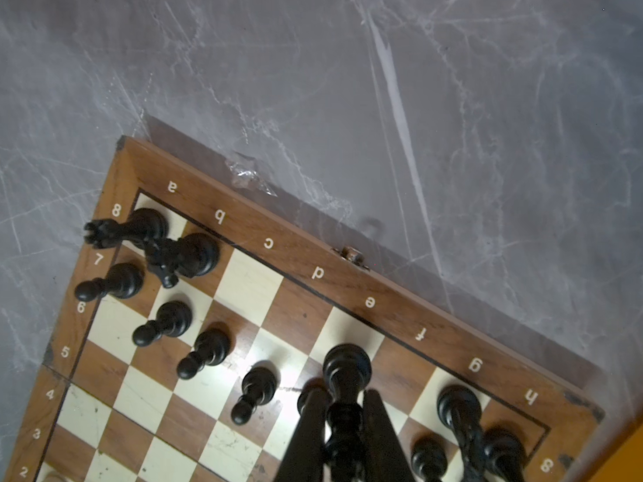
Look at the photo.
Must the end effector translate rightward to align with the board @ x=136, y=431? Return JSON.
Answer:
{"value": false}
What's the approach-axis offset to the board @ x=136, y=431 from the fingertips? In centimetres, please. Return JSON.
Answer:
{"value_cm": 3.2}
